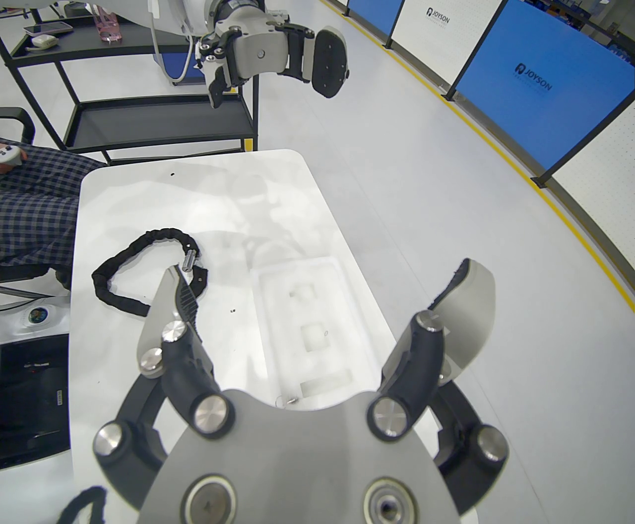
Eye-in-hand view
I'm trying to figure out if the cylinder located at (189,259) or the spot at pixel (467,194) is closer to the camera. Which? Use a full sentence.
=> For the cylinder located at (189,259) versus the spot at pixel (467,194), closer to the camera is the cylinder located at (189,259).
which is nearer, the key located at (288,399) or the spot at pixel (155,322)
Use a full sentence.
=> Of the key located at (288,399) and the spot at pixel (155,322), the camera is closer to the spot at pixel (155,322).
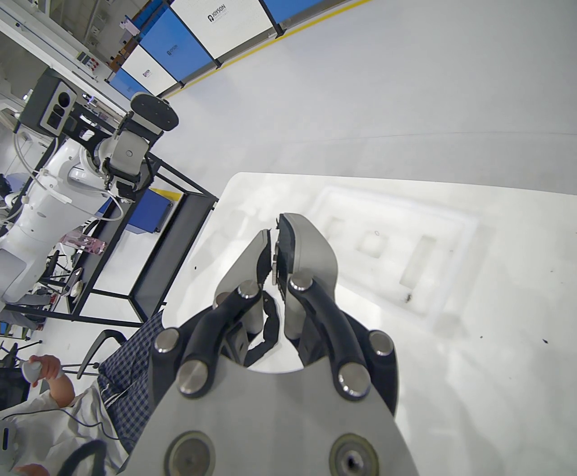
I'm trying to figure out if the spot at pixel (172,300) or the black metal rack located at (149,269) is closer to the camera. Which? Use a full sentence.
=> For the spot at pixel (172,300) versus the black metal rack located at (149,269), closer to the camera is the spot at pixel (172,300).
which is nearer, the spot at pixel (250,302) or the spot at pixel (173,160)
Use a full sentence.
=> Of the spot at pixel (250,302) and the spot at pixel (173,160), the camera is closer to the spot at pixel (250,302).
